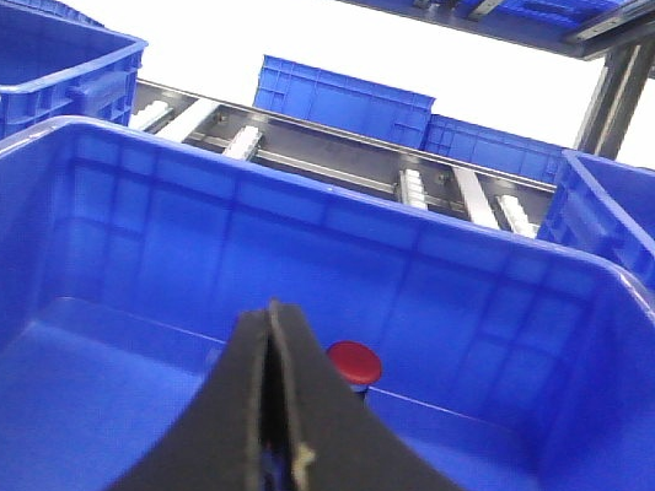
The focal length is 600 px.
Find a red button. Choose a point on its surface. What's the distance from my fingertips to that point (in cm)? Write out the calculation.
Where the fingertips would meet: at (273, 354), depth ≈ 11.7 cm
Red button: at (355, 361), depth ≈ 40.7 cm
Ahead = object depth - fingertip depth = 40.7 - 11.7 = 29.0 cm
Right of the fingertips ≈ 6.3 cm
Down from the fingertips ≈ 8.4 cm
Total distance = √(ahead² + right² + down²) = √(29.0² + 6.3² + 8.4²) = 30.8 cm
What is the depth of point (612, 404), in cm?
38.0
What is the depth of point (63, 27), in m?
0.769
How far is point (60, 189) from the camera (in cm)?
46.3
